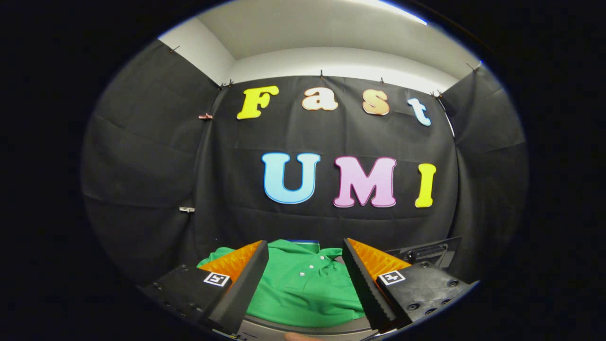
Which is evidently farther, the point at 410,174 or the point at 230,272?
the point at 410,174

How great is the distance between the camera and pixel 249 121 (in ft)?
3.377

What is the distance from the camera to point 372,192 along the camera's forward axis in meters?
0.846

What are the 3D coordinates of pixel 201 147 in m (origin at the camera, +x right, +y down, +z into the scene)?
(-0.860, -0.274, 1.036)

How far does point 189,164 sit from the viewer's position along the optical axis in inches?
37.95

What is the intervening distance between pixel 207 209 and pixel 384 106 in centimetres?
156.9

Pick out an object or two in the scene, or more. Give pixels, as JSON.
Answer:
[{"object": "recessed handle", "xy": [423, 253]}, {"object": "green polo shirt", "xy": [303, 284]}]

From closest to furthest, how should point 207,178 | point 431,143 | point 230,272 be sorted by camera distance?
point 230,272 < point 431,143 < point 207,178

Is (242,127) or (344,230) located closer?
(344,230)

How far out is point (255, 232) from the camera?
0.918 meters

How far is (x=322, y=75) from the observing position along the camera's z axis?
3.295ft

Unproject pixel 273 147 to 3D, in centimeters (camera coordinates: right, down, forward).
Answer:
(-21.7, -22.1, 97.3)

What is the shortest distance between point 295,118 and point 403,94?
89.6 centimetres

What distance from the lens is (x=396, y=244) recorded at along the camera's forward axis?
2.532 feet

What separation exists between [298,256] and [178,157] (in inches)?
44.52

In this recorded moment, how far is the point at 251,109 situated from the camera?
1.047m

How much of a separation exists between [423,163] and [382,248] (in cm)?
67.9

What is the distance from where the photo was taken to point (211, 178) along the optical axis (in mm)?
1037
